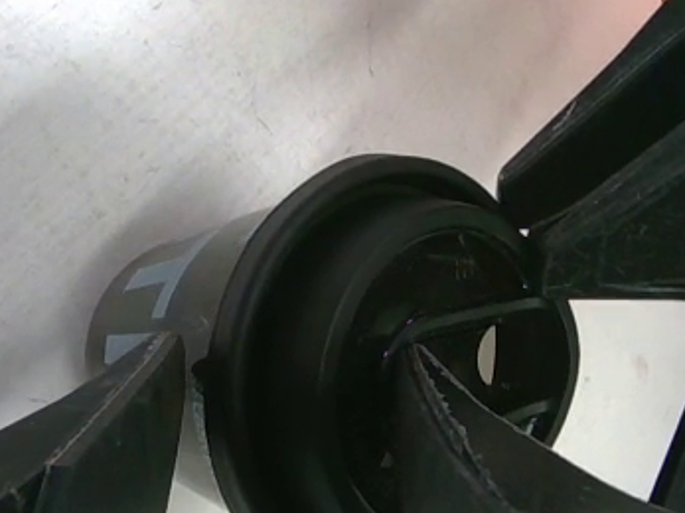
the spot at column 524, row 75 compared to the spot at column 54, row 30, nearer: the spot at column 54, row 30
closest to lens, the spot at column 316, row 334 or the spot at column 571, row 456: the spot at column 316, row 334
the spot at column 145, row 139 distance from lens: 22.6 cm
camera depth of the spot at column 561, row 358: 16.2 cm
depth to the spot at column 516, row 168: 17.9 cm
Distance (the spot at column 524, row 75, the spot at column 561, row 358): 22.5 cm
